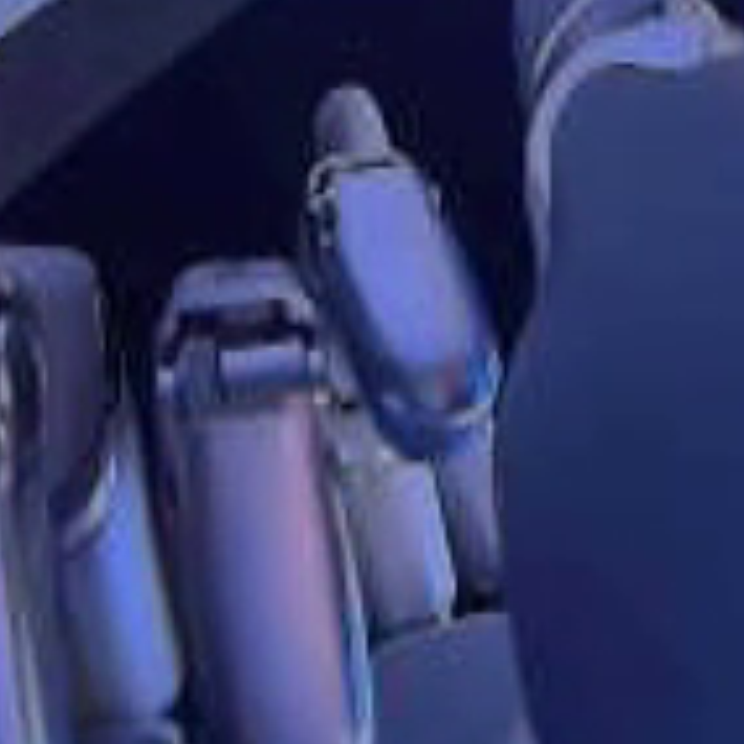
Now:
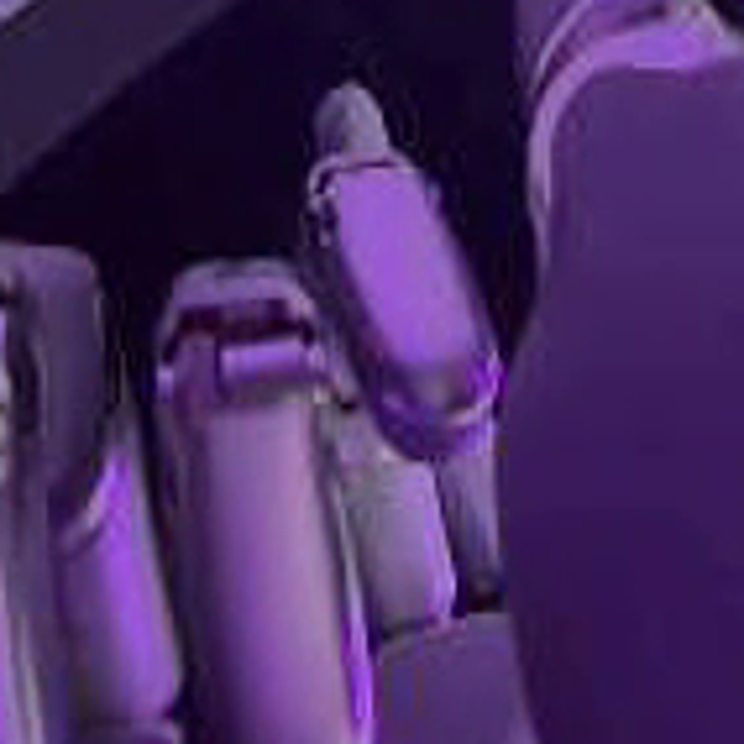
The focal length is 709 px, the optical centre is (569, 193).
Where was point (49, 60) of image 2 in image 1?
[44, 75]
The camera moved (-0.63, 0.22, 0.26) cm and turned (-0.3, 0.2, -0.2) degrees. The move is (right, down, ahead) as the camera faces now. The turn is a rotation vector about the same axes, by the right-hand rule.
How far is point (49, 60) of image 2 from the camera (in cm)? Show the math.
In image 1: (44, 75)
Lens distortion: too large to triangulate
Depth by eye: about 25.1 cm
